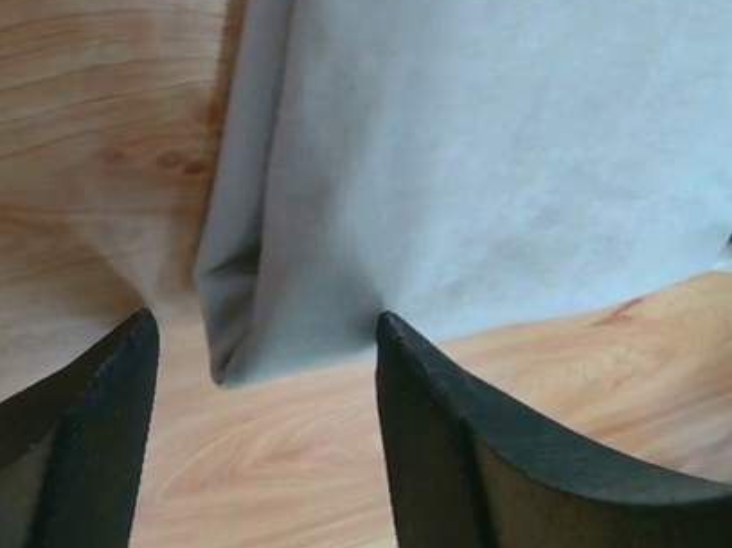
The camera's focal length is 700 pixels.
Estimate the straight-line distance from the gripper tips to the cloth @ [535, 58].
The distance from the fingertips to the cloth is 80 mm.
